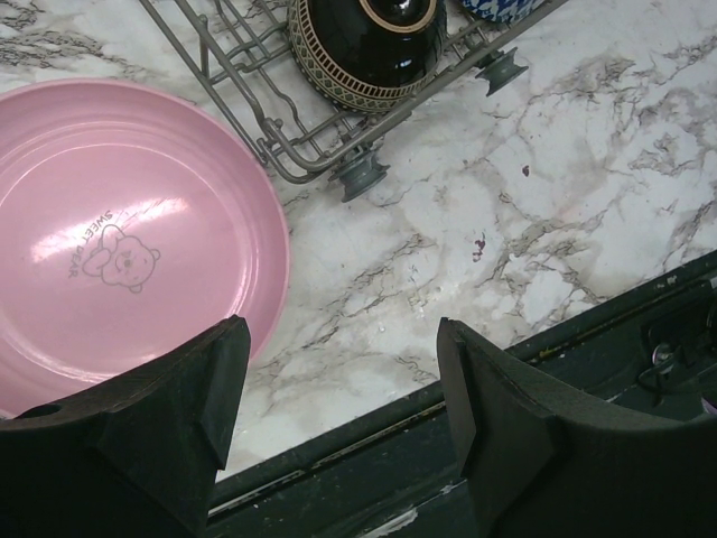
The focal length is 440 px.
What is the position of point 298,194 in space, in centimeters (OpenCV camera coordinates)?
(-4.6, -5.8, 31.7)

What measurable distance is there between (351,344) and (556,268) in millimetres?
202

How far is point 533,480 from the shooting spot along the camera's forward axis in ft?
0.24

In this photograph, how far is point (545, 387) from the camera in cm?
8.7

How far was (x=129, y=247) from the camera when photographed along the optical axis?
0.883ft

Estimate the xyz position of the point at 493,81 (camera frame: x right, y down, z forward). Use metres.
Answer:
(0.083, -0.122, 0.275)

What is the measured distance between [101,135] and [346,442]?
10.50 inches

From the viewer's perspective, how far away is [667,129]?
436 mm

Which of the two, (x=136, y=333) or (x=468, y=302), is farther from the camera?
(x=468, y=302)

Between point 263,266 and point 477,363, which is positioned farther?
point 263,266

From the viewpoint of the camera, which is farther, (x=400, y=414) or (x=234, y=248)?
(x=400, y=414)

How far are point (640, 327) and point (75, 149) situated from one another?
1.617 ft

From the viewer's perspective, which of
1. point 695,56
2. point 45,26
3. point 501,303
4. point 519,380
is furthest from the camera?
point 695,56

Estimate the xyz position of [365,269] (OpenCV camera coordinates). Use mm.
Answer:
(3, -4, 335)

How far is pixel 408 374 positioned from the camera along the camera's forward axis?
0.35 meters

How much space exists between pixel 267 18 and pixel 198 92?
74 mm

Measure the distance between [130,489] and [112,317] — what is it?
0.737 ft

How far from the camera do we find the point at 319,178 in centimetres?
32.2

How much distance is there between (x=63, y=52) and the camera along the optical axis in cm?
26.8

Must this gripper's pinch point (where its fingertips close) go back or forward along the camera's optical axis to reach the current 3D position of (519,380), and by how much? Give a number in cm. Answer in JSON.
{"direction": "back", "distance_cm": 5.9}

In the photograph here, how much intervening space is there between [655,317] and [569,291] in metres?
0.11

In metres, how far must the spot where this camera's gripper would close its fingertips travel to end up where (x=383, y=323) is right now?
0.19

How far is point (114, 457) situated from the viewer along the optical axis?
0.07 meters

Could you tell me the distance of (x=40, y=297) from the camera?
255 mm

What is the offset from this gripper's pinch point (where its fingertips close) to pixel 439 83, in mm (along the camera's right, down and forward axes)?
(50, -126, 97)

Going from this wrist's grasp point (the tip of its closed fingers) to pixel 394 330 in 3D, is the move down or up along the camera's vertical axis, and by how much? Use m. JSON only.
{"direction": "down", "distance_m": 0.025}

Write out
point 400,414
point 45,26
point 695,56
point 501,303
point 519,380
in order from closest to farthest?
point 519,380 < point 45,26 < point 400,414 < point 501,303 < point 695,56
